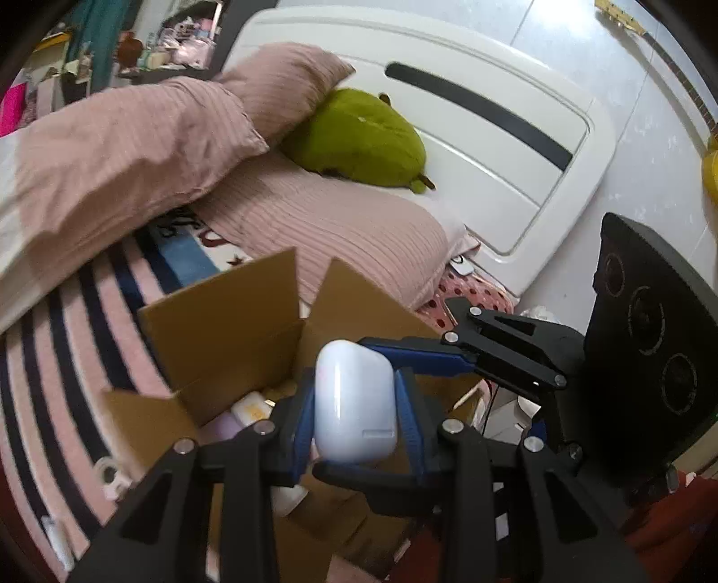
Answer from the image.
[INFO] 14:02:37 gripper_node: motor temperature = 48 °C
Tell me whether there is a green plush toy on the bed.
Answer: Yes, a green plush toy is resting among the pillows.
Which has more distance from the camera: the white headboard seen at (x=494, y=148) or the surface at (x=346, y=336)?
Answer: white headboard seen at (x=494, y=148)
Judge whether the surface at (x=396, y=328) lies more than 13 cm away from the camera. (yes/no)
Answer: yes
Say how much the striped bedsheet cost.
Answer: I can't tell its price from a photo.
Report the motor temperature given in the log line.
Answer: The logged motor temperature is 48 °C.
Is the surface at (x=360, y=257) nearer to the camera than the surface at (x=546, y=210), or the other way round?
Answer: surface at (x=360, y=257)
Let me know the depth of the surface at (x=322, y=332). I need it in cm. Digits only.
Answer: 24.8
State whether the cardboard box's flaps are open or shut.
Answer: The flaps of the cardboard box are open.
